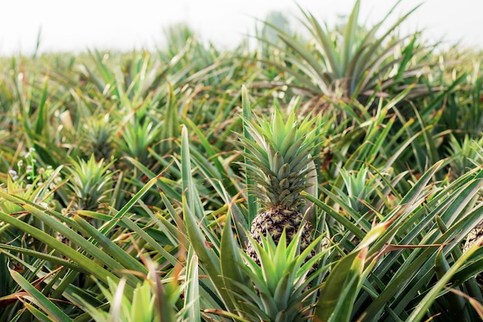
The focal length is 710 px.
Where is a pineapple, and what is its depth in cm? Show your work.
Position in the image: (280, 177)
Edge pixels: (258, 263), (277, 109)
Span in the image = √((277 − 258)² + (263 − 109)²) = 155 px
Real span ≈ 27.0 cm
Depth = focal length × real span / span in the image = 710 × 27.0 / 155 = 123.7 cm
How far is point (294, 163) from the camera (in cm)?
124.2
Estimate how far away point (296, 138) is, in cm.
123.9
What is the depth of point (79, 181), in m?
1.590
